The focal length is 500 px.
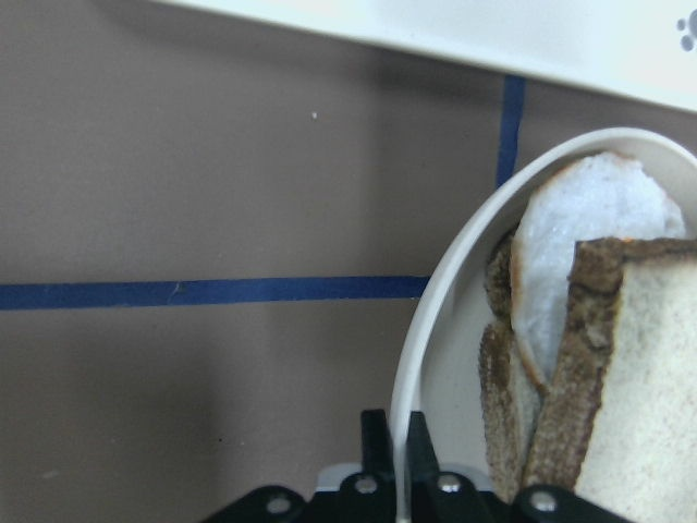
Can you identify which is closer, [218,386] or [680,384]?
[680,384]

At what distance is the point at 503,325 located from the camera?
190 mm

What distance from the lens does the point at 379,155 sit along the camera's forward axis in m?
0.210

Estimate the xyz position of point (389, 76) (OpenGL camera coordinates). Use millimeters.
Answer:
(15, 76, -205)

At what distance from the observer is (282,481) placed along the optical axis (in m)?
0.226

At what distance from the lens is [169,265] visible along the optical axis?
0.199m

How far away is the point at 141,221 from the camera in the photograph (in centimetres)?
19.3

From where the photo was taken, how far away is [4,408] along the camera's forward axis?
0.637ft

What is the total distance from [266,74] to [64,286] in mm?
111

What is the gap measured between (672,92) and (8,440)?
1.058 ft

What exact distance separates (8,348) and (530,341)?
19.3 centimetres

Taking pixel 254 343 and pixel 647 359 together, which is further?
pixel 254 343

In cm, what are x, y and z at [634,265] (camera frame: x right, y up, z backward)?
(8.6, -0.1, -15.3)

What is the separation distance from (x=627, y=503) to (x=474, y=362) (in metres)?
0.067

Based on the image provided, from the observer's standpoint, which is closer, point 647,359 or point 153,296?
point 647,359

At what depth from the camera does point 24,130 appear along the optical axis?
179mm

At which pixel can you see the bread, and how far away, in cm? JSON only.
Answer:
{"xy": [643, 371], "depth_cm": 15.8}

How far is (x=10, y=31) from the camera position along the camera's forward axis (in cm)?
17.2
